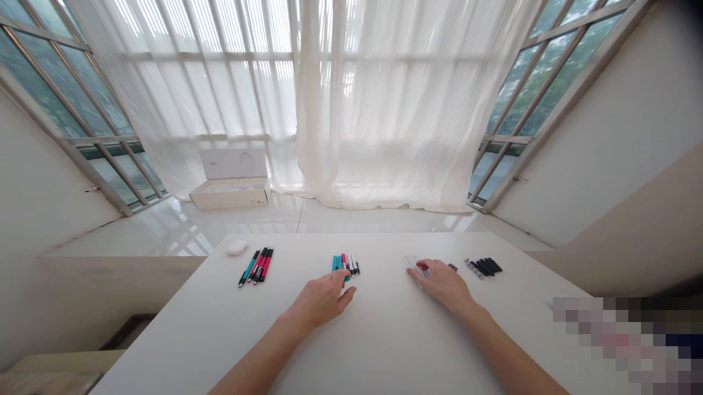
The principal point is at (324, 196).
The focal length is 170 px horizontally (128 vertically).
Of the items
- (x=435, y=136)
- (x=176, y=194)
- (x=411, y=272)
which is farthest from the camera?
(x=176, y=194)

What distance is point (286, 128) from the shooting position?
898 millimetres

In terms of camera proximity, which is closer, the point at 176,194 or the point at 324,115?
the point at 324,115

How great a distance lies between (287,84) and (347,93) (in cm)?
28.3

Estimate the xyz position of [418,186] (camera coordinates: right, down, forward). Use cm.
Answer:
(52.6, -7.4, 96.4)

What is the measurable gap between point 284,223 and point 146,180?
864 mm

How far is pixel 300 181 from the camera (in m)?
1.090

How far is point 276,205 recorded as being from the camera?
126.5 centimetres

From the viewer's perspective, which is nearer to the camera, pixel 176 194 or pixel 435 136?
pixel 435 136

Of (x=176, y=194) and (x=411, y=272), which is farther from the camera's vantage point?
(x=176, y=194)

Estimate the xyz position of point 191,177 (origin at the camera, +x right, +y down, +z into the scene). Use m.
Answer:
(-0.783, -0.149, 1.005)

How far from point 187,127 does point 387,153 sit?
3.502 ft

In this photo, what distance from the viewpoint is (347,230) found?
1.272m

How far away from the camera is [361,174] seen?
0.963 meters

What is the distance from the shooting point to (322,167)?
87.5 cm

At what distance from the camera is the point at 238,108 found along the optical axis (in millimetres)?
849

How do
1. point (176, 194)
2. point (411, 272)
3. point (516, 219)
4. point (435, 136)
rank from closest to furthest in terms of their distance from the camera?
point (411, 272), point (516, 219), point (435, 136), point (176, 194)

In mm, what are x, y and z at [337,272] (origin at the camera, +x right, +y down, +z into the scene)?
(25, 200, 340)

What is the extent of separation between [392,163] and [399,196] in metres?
0.248

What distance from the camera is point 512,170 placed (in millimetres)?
716

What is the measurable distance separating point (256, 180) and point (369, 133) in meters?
0.754

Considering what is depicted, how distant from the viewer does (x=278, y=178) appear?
1.087m

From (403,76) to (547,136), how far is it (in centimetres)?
62.8
